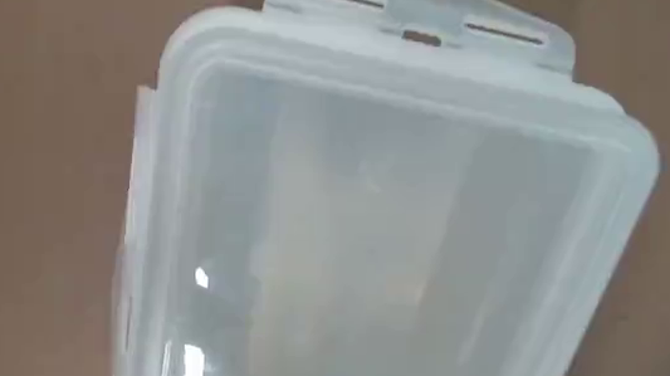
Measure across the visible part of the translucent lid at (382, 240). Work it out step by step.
Actual span ≈ 15.5 cm
Endpoints: (128, 205), (613, 272)
Span in pixels = √((613 − 128)² + (272 − 205)²) = 490 px
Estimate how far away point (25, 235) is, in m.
0.284
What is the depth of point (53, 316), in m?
0.303
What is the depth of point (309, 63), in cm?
13.1
